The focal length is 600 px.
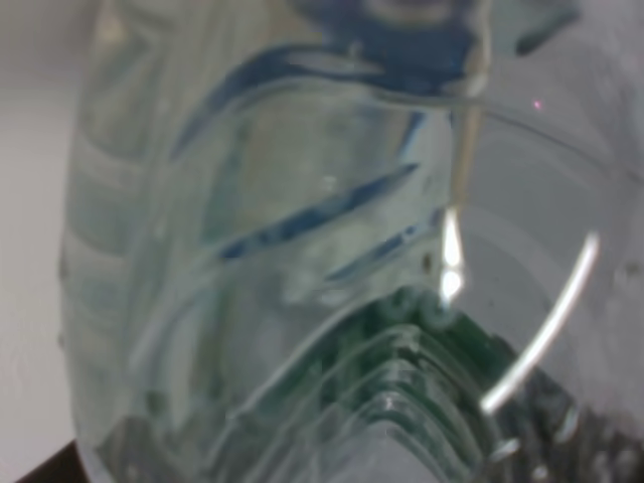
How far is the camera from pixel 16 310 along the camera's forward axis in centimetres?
27.6

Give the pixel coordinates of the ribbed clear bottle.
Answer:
(302, 252)
